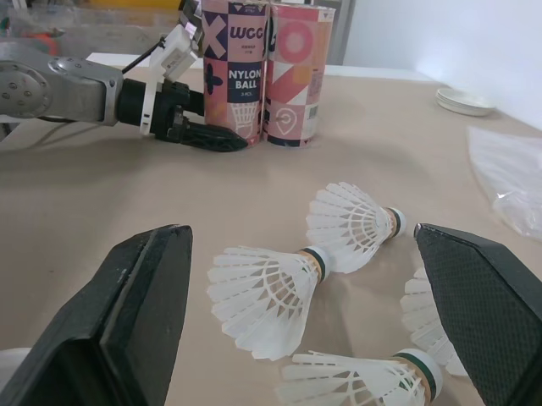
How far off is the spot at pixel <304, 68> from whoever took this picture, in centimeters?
35.3 centimeters
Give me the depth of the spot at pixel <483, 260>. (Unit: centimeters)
7.2 centimeters
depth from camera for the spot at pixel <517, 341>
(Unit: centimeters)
6.2 centimeters
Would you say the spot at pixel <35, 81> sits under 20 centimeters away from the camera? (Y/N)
N
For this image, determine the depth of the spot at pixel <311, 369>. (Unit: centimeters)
15.4 centimeters
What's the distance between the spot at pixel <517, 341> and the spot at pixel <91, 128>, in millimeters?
439 millimeters
